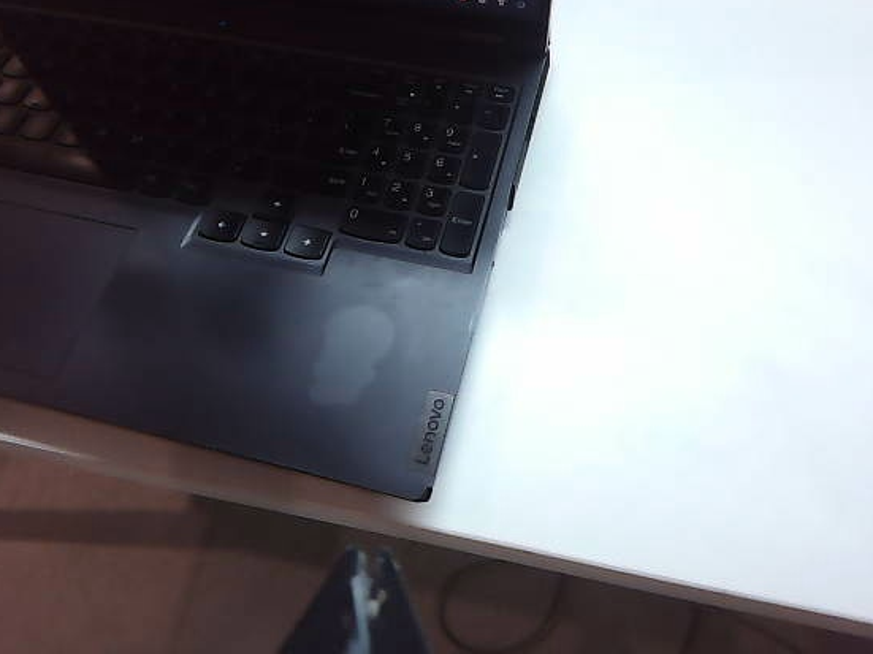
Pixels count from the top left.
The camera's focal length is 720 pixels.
the laptop z-depth (centimetres): 36
the laptop left-right offset (centimetres): 10 left
